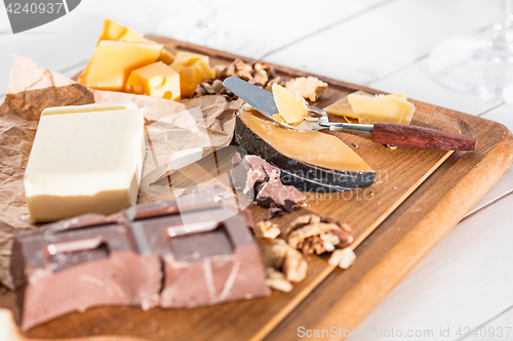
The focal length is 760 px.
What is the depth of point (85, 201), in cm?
43.6
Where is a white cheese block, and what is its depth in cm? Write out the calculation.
Location: (85, 161)
Edges: (29, 211), (143, 110)
Size in pixels = √((143 - 29)² + (211 - 110)²) = 152 px
Real size ≈ 8.7 cm
Distance = focal length × real size / size in pixels = 760 × 8.7 / 152 = 43.5 cm
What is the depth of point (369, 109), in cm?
50.3
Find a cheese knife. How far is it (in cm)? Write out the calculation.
Location: (377, 128)
Edges: (223, 83), (473, 148)
Size in pixels = √((473 - 223)² + (148 - 83)²) = 258 px
Real size ≈ 16.2 cm
Distance = focal length × real size / size in pixels = 760 × 16.2 / 258 = 47.7 cm
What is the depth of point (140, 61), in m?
0.553
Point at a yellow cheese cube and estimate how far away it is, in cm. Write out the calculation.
Location: (117, 64)
Edges: (78, 82), (159, 44)
Size in pixels = √((159 - 78)² + (82 - 44)²) = 89 px
Real size ≈ 6.3 cm
Distance = focal length × real size / size in pixels = 760 × 6.3 / 89 = 53.8 cm
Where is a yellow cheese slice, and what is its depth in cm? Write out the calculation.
Location: (305, 144)
Edges: (239, 117), (372, 170)
Size in pixels = √((372 - 239)² + (170 - 117)²) = 143 px
Real size ≈ 8.8 cm
Distance = focal length × real size / size in pixels = 760 × 8.8 / 143 = 46.8 cm
